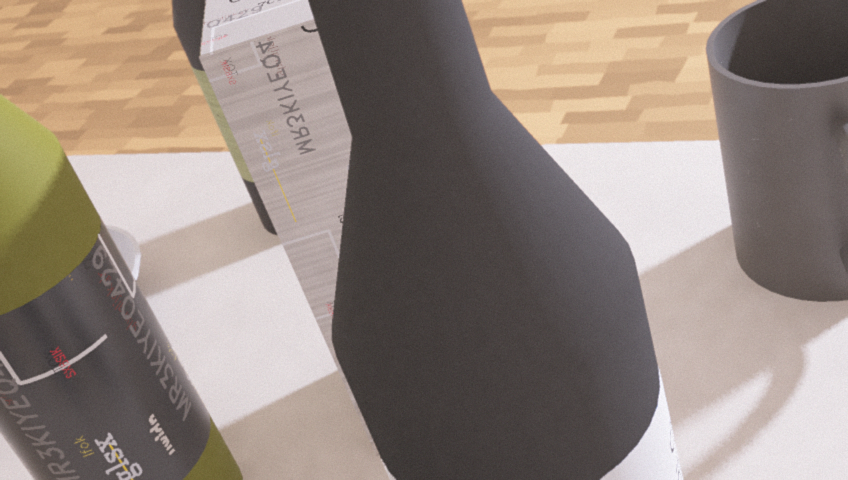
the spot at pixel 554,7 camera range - 230 cm
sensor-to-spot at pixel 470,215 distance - 23 cm
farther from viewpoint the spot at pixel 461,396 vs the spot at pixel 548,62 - the spot at pixel 548,62
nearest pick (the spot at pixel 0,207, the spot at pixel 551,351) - the spot at pixel 551,351
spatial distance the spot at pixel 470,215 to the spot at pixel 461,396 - 4 cm
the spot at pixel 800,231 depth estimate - 48 cm
